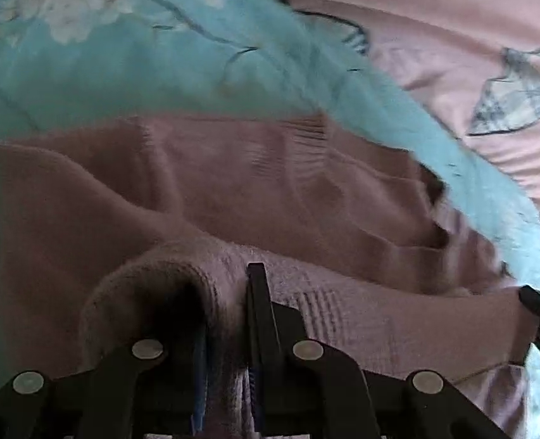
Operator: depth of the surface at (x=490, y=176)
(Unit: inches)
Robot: 19.0 inches
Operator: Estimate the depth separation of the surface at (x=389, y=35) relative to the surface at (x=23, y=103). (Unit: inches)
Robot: 7.1 inches
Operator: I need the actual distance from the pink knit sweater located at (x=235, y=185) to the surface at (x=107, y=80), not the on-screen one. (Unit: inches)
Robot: 3.4 inches
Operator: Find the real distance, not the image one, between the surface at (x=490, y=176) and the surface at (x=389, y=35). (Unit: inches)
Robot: 10.8 inches
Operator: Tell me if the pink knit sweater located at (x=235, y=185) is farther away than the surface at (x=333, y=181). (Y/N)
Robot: N
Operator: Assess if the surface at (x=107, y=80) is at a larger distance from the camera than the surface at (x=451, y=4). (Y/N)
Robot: N
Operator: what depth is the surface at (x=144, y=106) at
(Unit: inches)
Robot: 7.5 inches
